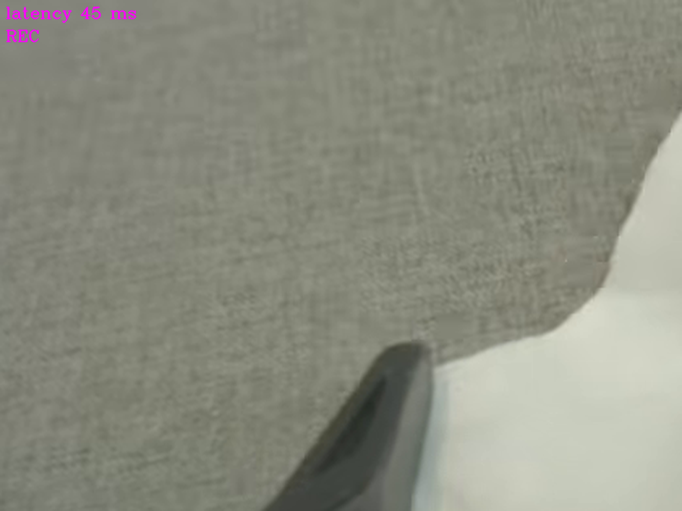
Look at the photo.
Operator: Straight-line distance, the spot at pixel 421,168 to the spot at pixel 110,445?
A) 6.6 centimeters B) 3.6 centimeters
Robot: A
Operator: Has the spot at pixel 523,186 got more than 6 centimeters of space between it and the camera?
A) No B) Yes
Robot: B
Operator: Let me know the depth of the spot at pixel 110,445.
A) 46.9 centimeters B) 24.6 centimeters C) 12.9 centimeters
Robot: C
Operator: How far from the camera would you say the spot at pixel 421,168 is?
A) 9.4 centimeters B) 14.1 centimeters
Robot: B
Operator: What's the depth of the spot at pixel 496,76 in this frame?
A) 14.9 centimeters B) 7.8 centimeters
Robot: A
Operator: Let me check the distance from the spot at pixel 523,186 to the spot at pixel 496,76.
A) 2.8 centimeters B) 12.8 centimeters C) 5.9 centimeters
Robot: A
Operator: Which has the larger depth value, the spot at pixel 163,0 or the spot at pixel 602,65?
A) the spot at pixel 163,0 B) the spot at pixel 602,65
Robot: A
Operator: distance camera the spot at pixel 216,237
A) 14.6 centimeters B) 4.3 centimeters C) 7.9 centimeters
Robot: A
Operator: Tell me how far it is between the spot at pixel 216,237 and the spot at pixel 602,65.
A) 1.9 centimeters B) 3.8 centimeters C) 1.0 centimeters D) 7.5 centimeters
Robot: D
